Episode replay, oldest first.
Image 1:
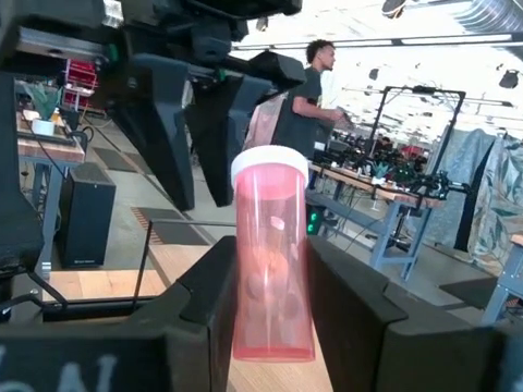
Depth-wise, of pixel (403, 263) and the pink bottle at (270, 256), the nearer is the pink bottle at (270, 256).
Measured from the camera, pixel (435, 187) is three hundred twenty-eight centimetres away.
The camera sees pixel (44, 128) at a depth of one hundred fifty-five centimetres.
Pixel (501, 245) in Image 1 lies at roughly three hundred ninety-six centimetres from the camera.
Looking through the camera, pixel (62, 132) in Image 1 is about one hundred sixty-four centimetres away.
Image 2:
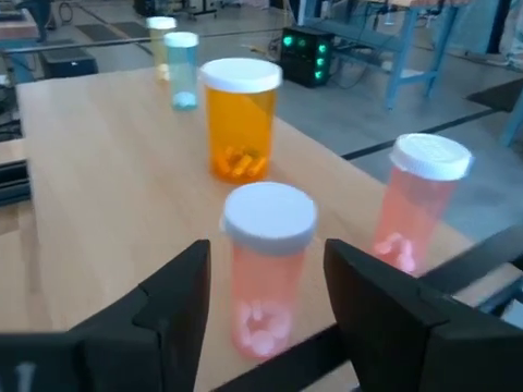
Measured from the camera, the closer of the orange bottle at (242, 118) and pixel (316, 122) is the orange bottle at (242, 118).
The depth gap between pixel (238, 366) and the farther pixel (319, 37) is two hundred ninety centimetres.
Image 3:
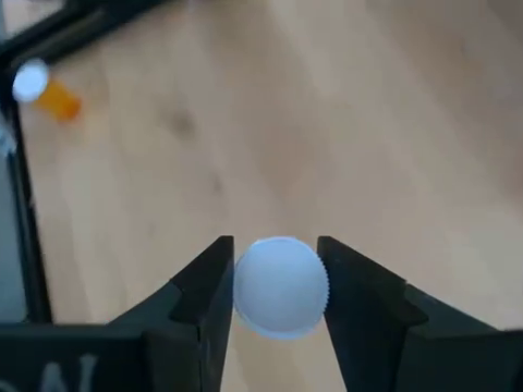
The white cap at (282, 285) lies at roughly nine centimetres from the camera.
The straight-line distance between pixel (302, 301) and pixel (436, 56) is thirty-seven centimetres.
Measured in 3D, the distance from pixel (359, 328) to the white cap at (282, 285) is two centimetres.
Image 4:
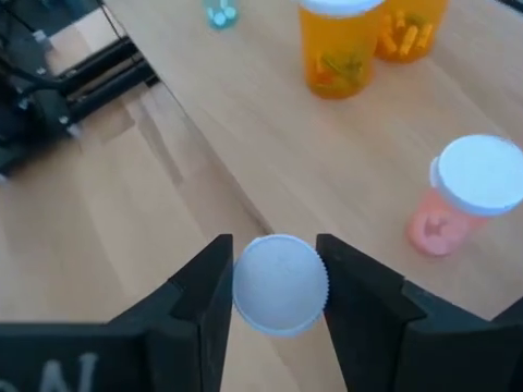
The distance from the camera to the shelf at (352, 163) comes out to nineteen centimetres.
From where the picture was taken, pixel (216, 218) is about thirty-five centimetres away.
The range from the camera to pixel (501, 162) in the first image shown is three hundred ninety-nine centimetres.
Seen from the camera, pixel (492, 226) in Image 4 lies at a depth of sixteen centimetres.
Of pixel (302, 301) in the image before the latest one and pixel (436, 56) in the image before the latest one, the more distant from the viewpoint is pixel (436, 56) in the image before the latest one.
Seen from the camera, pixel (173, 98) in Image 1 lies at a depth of nineteen centimetres.
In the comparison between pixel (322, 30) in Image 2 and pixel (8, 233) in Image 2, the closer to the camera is pixel (8, 233) in Image 2.
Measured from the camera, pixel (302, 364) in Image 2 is nine centimetres away.
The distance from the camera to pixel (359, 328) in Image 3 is eight centimetres.
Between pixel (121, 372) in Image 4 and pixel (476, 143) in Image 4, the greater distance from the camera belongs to pixel (476, 143) in Image 4.
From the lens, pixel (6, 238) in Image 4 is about thirty-seven centimetres away.
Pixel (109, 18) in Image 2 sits four hundred eighty-five centimetres from the camera.
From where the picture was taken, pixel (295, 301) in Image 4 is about nine centimetres away.
